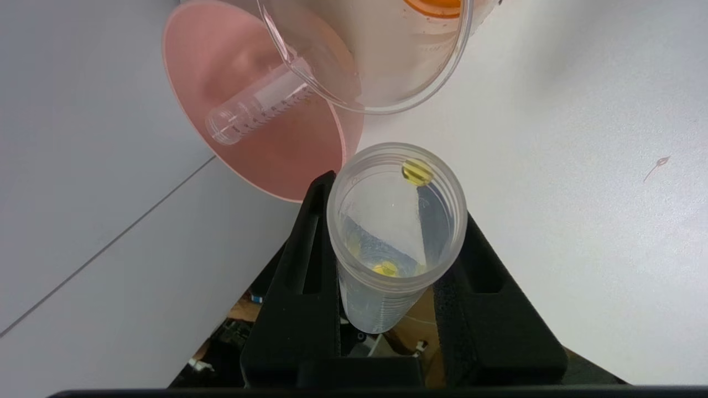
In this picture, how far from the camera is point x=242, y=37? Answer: 25.8 centimetres
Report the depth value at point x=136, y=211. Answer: 37.5 centimetres
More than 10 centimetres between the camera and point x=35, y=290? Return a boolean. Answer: true
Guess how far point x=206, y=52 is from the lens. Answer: 25.7 centimetres
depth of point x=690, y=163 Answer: 19.4 centimetres
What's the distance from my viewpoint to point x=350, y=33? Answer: 25.2 centimetres
